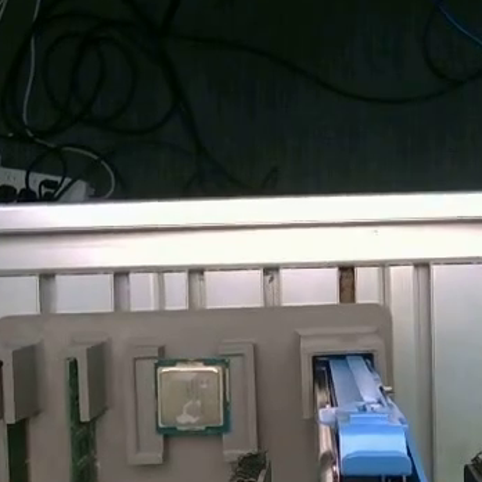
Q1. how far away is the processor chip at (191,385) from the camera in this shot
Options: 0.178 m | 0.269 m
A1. 0.269 m

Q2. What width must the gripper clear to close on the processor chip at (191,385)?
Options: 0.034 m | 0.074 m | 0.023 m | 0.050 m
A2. 0.034 m

